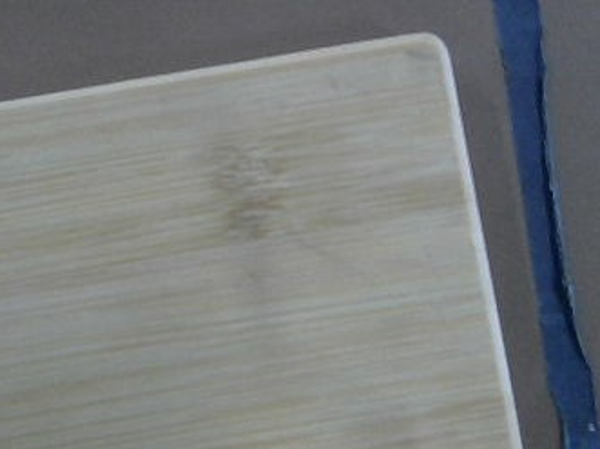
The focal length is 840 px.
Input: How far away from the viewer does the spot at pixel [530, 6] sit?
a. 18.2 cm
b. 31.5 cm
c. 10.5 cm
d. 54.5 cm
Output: a
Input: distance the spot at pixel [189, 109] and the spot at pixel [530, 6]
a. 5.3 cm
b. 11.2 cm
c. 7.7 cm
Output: c
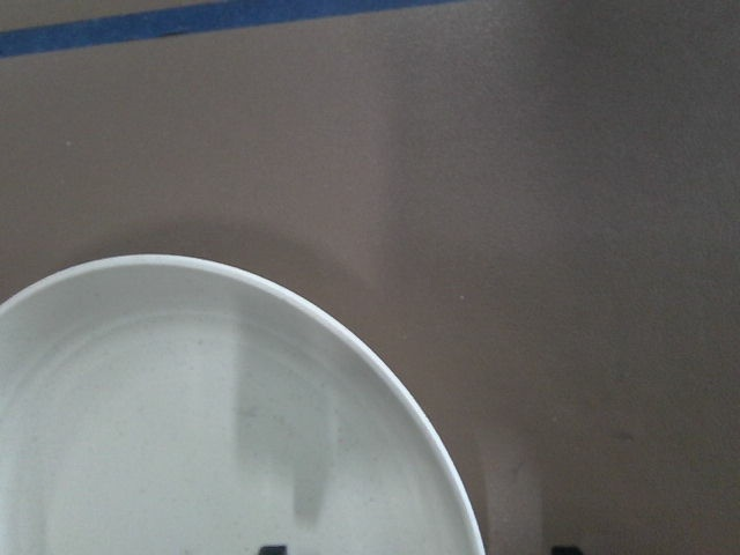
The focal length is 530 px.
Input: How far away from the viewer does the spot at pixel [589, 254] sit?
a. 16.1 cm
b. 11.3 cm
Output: a
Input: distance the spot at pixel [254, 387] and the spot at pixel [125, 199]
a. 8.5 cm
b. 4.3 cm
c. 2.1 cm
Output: a
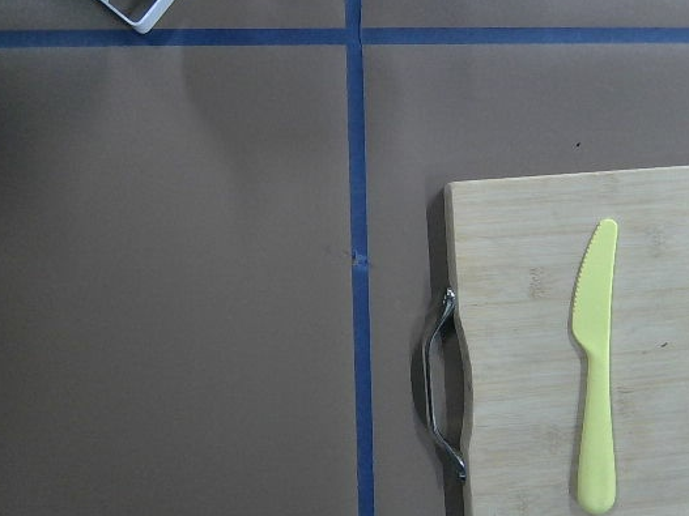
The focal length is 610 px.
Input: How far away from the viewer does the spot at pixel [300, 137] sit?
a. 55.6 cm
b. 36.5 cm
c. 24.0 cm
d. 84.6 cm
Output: b
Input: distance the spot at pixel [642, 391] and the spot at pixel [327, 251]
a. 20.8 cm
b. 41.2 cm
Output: a
